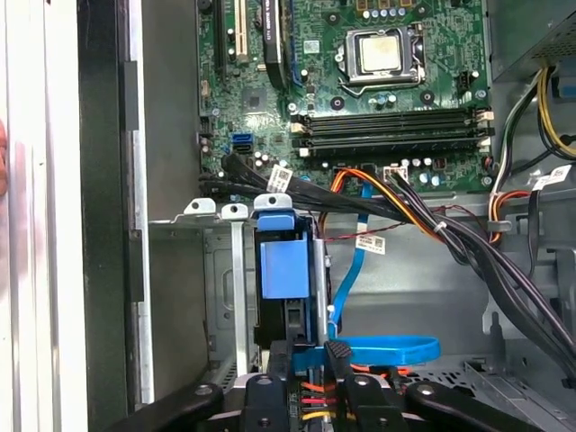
1. What distance is the disk at pixel (286, 271) from the camera at?
[A] 313 mm
[B] 84 mm
[C] 163 mm
[D] 44 mm
C
2. What distance is the point at (122, 254) from the camera at?
[A] 83 mm
[B] 152 mm
B
3. What distance is the point at (565, 266) from the camera at?
[A] 172 mm
[B] 264 mm
B
4. What distance is the point at (427, 151) from the camera at?
[A] 136 mm
[B] 292 mm
[C] 30 mm
[D] 64 mm
B
5. What distance is the point at (144, 350) from the camera at?
[A] 81 mm
[B] 42 mm
[C] 156 mm
C
6. What distance is the point at (184, 134) from the camera at?
[A] 271 mm
[B] 1037 mm
[C] 530 mm
[D] 138 mm
A
7. Would you say the point at (560, 307) lies more than 100 mm from where the camera is?
[A] No
[B] Yes
B
8. How far does the camera sit from the point at (569, 295)?
[A] 397 mm
[B] 269 mm
[C] 866 mm
[D] 586 mm
B
